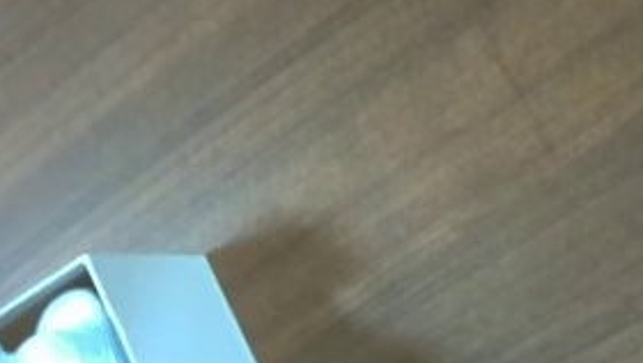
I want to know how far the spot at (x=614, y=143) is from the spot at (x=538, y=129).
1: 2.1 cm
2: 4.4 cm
2
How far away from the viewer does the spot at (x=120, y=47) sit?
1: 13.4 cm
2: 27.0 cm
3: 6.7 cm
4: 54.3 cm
4
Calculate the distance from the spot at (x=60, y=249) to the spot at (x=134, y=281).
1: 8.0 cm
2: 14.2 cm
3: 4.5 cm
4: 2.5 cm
2
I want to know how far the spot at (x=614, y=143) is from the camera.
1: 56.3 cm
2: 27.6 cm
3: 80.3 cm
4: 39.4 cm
4
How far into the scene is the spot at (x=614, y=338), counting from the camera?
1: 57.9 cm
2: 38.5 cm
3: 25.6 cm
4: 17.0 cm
2
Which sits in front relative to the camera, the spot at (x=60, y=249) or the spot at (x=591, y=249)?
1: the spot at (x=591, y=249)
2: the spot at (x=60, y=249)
1
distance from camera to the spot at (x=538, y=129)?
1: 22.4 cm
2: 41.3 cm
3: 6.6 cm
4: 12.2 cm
2
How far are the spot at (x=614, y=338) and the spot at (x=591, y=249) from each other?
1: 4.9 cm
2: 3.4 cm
1
